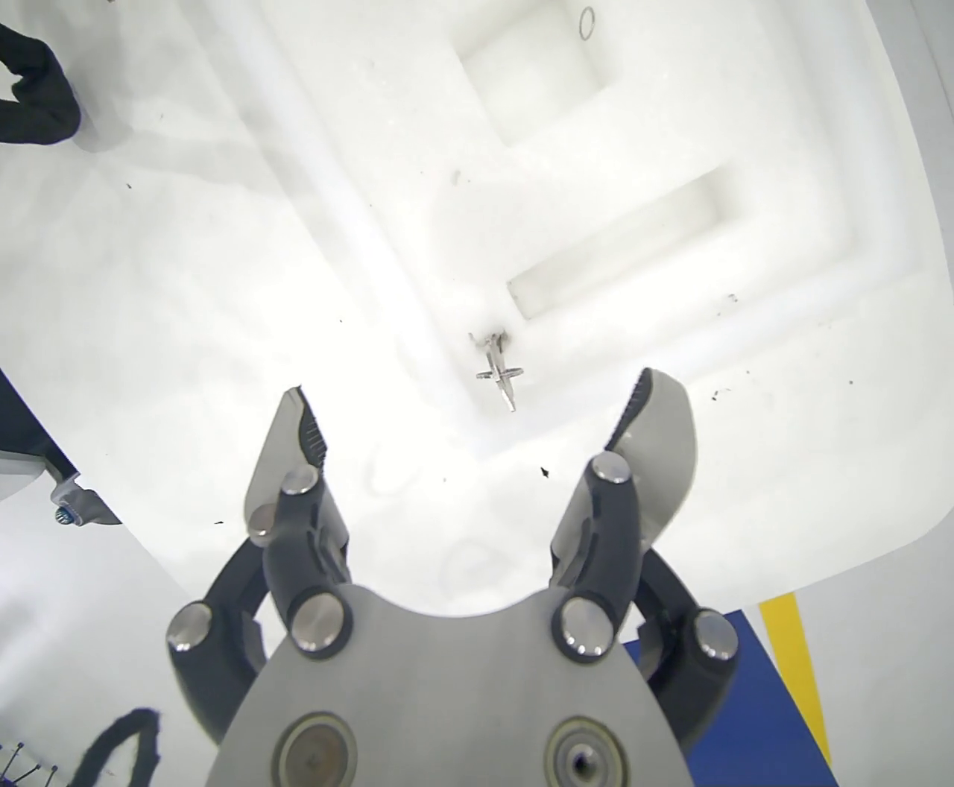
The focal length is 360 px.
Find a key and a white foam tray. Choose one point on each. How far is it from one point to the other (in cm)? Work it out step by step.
Key: at (500, 373), depth ≈ 16.5 cm
White foam tray: at (670, 224), depth ≈ 13.6 cm
Offset across the image ≈ 8.8 cm
Depth offset = 16.5 − 13.6 = 2.9 cm
Distance = √(offset across the image² + depth offset²) = √(8.8² + 2.9²) = 9.3 cm
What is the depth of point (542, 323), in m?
0.16
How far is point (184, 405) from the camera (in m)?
0.24
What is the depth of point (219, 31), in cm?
16.1
